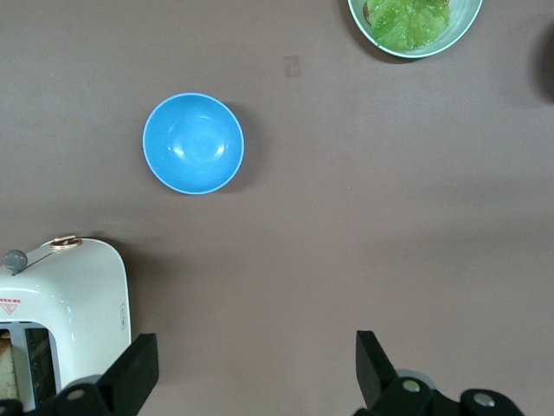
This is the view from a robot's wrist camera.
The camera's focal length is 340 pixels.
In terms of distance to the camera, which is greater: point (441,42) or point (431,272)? It's point (431,272).
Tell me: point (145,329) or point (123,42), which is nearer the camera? Closer: point (123,42)
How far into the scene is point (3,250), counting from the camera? It's 51.8 cm away.
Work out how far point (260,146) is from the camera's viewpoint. Looks like 51.1 cm.
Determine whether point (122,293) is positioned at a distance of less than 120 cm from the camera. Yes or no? yes
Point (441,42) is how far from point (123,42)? The distance is about 45.2 cm.
